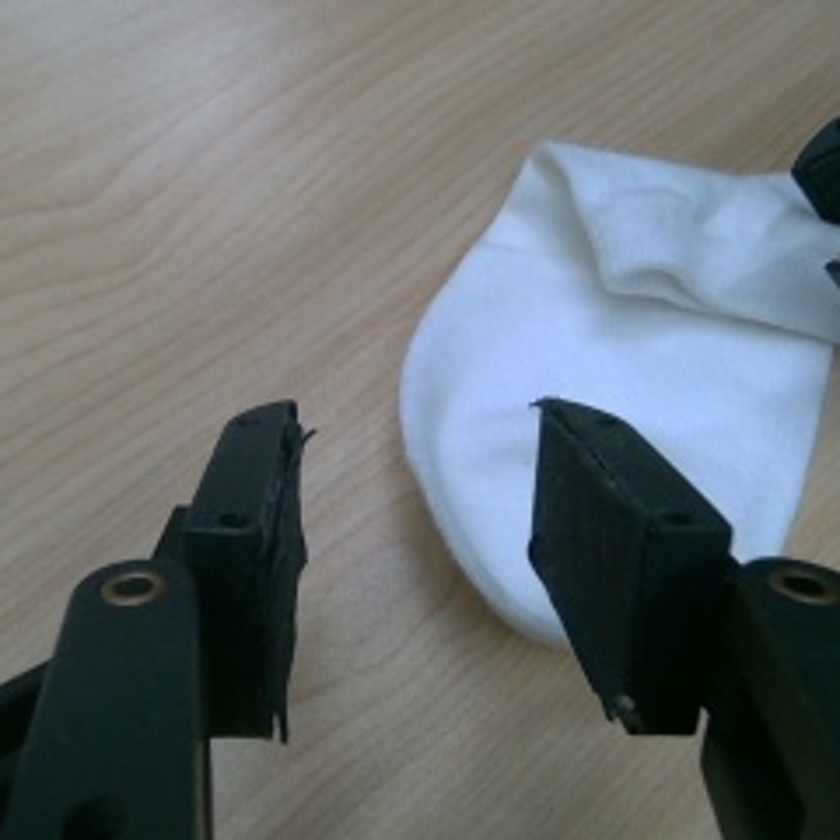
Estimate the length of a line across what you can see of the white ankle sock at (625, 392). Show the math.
True size ≈ 8.1 cm
Opposite edges: (430, 310), (807, 468)
Apparent size = √((807 - 430)² + (468 - 310)²) = 409 px
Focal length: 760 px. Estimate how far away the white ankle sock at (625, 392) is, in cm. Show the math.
Distance from the camera = focal length × true size / apparent size = 760 × 8.1 / 409 = 15.1 cm
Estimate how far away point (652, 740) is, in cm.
12.5
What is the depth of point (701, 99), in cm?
21.0
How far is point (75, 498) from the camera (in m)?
0.146
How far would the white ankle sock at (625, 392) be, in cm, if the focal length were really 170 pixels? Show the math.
Distance from the camera = focal length × true size / apparent size = 170 × 8.1 / 409 = 3.4 cm
